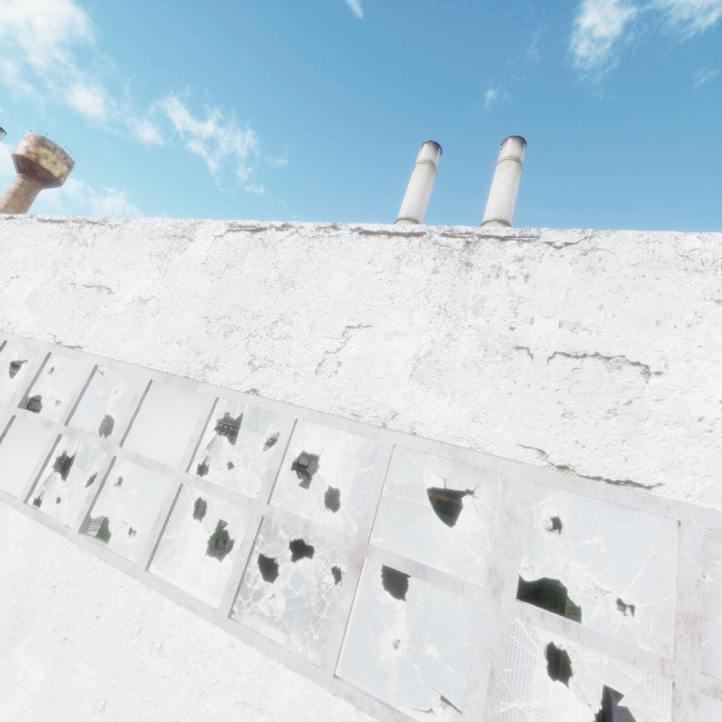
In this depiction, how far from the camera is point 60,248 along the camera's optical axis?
755cm

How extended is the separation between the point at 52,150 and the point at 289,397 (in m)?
88.7

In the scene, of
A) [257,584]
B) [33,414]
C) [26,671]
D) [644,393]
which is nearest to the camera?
[644,393]

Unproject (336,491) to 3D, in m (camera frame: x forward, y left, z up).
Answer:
(22.31, 1.50, -8.05)

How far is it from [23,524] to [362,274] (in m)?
6.01

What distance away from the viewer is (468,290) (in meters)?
4.39

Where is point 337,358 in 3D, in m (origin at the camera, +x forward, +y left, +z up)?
(4.60, 0.29, 0.04)

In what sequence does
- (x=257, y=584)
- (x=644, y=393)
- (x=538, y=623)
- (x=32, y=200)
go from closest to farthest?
(x=538, y=623)
(x=644, y=393)
(x=257, y=584)
(x=32, y=200)

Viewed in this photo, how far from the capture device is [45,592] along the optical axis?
183 inches

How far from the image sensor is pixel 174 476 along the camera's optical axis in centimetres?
474

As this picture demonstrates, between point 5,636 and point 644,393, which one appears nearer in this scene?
point 644,393

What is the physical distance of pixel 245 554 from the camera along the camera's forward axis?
4.09 metres

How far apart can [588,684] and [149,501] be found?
44.4 ft

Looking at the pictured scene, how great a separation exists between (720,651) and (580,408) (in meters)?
11.8

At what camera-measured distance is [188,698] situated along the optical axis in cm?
369

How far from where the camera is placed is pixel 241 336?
5.20 metres

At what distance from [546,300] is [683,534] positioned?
8.02 ft

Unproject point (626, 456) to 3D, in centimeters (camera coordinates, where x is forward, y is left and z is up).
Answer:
(331, -244, -87)

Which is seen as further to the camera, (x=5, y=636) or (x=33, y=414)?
(x=33, y=414)

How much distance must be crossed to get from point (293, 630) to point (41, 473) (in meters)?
7.82

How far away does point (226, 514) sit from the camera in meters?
11.8

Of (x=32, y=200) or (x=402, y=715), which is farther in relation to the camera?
(x=32, y=200)

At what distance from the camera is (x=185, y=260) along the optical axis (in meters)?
6.20
